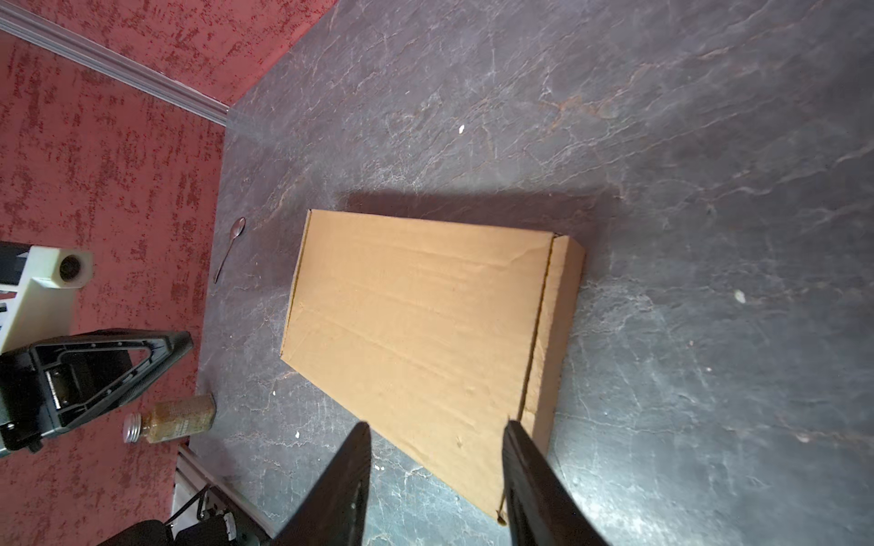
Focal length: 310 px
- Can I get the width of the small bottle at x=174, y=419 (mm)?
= 60
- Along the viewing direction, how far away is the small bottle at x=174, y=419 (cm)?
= 51.6
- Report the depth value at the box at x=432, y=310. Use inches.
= 8.9
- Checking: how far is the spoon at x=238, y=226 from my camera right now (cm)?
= 59.8
